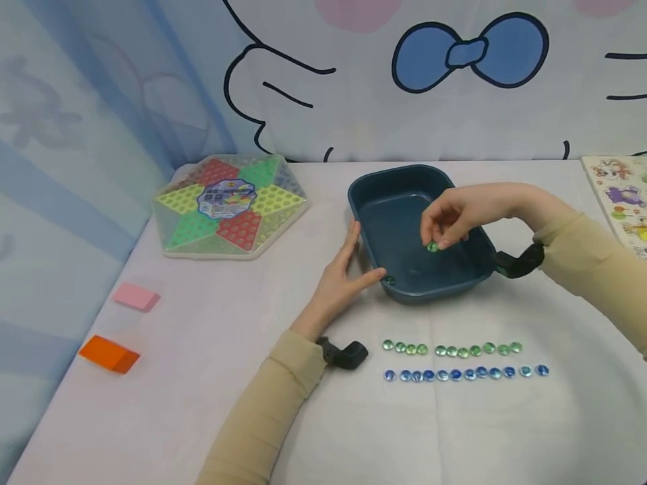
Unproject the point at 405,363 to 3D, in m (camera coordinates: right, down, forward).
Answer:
(0.105, 0.171, 0.407)

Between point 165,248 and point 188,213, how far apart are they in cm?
7.8

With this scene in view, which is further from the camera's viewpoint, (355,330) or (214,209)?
(214,209)

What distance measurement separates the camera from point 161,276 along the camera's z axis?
0.533 meters

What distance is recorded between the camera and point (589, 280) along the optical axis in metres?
0.292

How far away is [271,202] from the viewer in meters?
0.585

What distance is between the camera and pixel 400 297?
1.504ft

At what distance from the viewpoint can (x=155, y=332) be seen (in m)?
0.479

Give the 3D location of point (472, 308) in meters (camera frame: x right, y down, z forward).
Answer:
(0.209, 0.102, 0.441)

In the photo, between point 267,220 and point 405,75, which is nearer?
point 405,75

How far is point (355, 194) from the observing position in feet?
1.681

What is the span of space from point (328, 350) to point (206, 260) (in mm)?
264

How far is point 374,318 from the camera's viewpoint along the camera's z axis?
1.472ft

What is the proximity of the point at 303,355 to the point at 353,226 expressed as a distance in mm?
204

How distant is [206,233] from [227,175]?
148mm

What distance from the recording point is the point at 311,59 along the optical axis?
48.9 centimetres

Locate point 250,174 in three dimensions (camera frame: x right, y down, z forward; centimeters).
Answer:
(-13.7, -14.2, 63.7)

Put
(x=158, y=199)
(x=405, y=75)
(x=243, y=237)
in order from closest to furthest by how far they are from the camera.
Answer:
(x=405, y=75) → (x=243, y=237) → (x=158, y=199)

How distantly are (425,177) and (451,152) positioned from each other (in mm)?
134

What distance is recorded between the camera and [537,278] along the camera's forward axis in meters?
0.444

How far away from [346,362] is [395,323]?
96 mm

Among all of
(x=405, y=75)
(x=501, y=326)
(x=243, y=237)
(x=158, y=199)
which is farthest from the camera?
(x=158, y=199)
